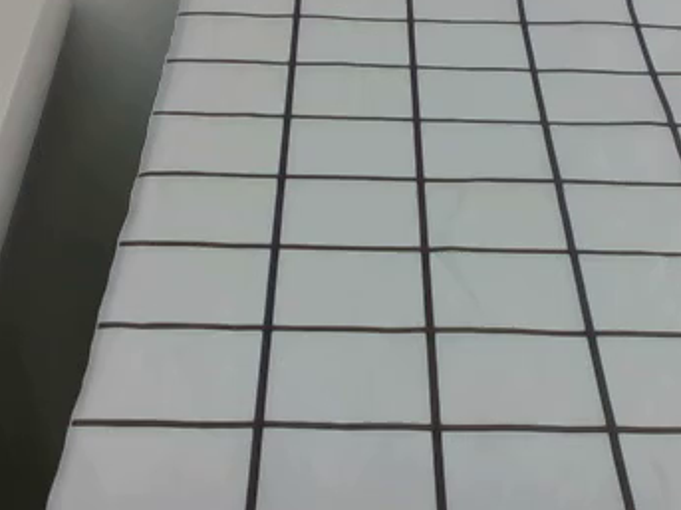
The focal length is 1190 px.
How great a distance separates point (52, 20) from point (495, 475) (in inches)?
13.54

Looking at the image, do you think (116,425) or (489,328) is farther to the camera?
(489,328)

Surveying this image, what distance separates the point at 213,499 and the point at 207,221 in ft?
0.417

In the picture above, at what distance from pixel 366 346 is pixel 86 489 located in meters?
0.095

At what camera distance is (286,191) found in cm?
43.4

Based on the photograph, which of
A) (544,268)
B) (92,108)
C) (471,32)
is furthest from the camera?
(92,108)

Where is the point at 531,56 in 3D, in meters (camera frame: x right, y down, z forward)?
(0.083, -0.086, 0.514)

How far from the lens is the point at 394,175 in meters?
0.443

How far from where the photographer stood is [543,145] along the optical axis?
1.505ft

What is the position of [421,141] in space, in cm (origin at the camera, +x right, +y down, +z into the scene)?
(3.2, -4.4, 46.1)

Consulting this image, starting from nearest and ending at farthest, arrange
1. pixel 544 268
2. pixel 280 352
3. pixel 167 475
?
1. pixel 167 475
2. pixel 280 352
3. pixel 544 268

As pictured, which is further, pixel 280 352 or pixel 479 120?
pixel 479 120

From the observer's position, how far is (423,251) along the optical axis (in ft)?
1.331

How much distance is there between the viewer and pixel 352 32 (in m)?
0.532

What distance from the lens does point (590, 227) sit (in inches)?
16.39

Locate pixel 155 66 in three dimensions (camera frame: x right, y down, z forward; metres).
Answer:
(-0.097, -0.100, 0.641)

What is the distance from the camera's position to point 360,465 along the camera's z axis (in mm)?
329

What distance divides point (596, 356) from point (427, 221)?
0.086 meters

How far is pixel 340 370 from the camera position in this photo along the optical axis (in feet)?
1.178

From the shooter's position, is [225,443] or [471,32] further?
[471,32]

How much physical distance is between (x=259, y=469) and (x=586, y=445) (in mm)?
93

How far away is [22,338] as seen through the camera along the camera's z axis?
720mm

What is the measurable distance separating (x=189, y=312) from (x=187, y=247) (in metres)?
0.034
